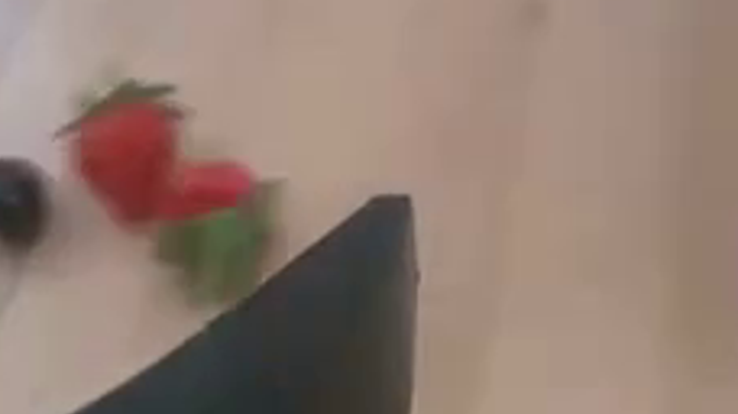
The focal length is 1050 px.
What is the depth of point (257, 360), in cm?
6.8
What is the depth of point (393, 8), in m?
0.376
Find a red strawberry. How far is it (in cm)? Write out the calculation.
Position in the image: (124, 134)
Edge pixels: (121, 85), (121, 221)
Apparent size = 221 - 85 = 136 px
True size ≈ 4.1 cm
Distance from the camera = focal length × true size / apparent size = 1050 × 4.1 / 136 = 31.7 cm
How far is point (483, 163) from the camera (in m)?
0.323
